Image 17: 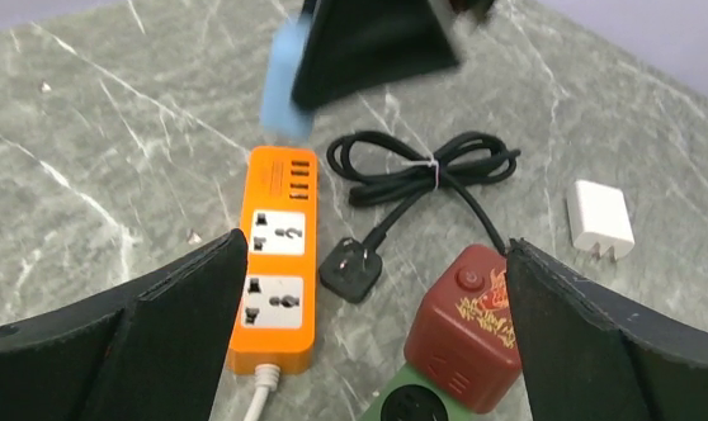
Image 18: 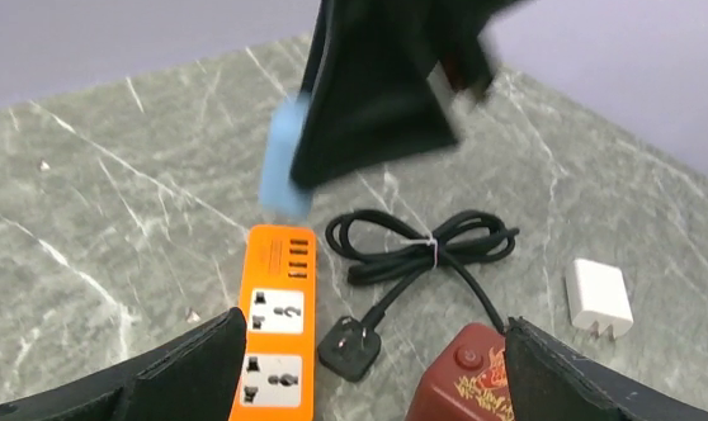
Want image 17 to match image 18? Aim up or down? Up
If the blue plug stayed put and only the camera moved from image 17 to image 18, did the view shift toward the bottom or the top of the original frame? The top
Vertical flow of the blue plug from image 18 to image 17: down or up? Up
